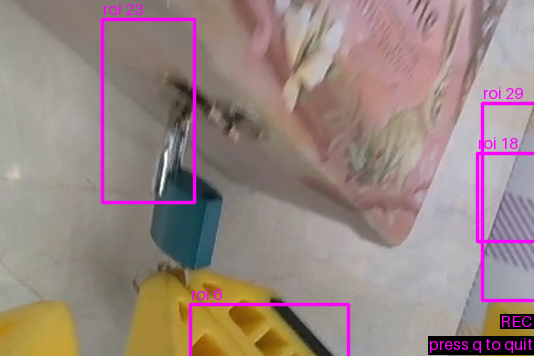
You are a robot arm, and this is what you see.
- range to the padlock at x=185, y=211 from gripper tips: 8.2 centimeters.
